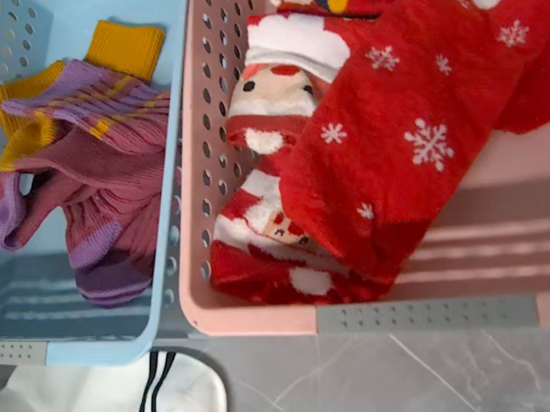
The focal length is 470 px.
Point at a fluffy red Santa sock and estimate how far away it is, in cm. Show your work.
Position in the image: (396, 134)
Edge pixels: (398, 1), (524, 75)
Span in the image = sqrt((524 - 398)^2 + (75 - 1)^2) = 146 px
True span: about 7.3 cm
Depth = focal length * true span / span in the image = 470 * 7.3 / 146 = 23.5 cm
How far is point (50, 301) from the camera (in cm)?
35.2
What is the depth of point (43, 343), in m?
0.238
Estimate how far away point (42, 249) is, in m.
0.366
